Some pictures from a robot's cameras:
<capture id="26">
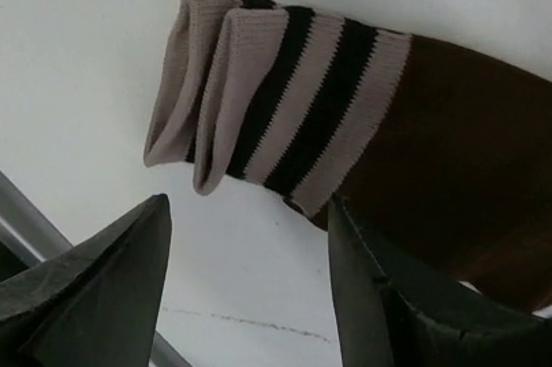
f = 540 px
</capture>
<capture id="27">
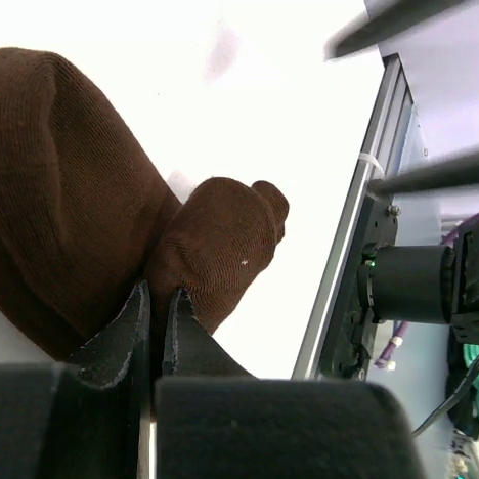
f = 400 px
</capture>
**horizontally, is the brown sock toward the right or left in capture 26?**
right

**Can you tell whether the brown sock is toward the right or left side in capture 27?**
left

